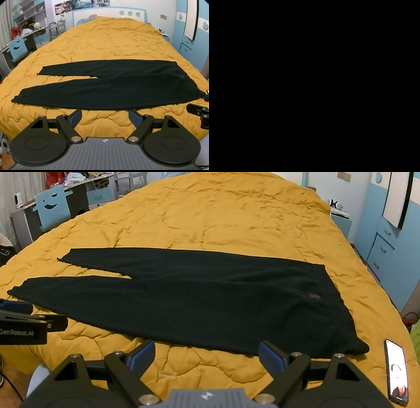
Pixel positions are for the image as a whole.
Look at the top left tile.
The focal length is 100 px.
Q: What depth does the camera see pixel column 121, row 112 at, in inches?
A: 11.3 inches
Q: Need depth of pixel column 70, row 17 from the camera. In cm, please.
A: 167.0 centimeters
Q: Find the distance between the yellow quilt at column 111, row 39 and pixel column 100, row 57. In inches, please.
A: 18.2 inches
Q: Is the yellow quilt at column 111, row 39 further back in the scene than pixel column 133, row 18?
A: no
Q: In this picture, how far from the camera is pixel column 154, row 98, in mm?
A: 308 millimeters
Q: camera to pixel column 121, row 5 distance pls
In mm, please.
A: 1458 millimeters
